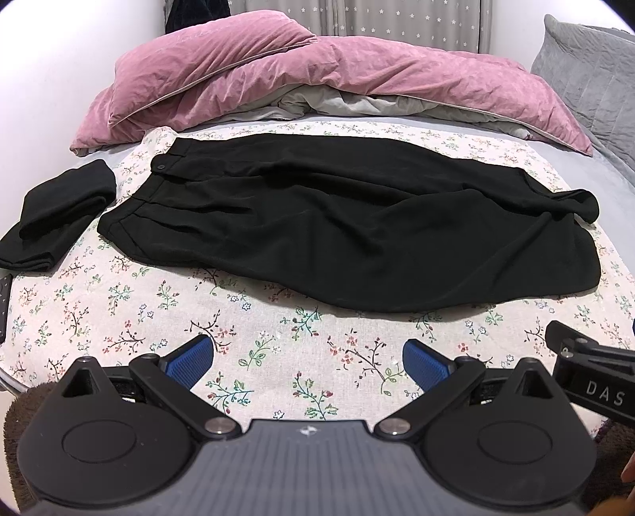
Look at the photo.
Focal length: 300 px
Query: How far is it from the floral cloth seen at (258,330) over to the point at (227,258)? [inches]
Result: Estimated: 3.9 in.
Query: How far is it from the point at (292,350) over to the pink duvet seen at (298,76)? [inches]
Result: Estimated: 27.9 in.
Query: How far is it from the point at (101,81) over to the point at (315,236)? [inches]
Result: Estimated: 58.8 in.
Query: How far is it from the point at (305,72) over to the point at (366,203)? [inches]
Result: Estimated: 20.8 in.
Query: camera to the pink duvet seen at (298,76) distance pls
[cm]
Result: It's 65.5 cm away.
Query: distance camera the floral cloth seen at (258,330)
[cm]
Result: Close to 28.5 cm.
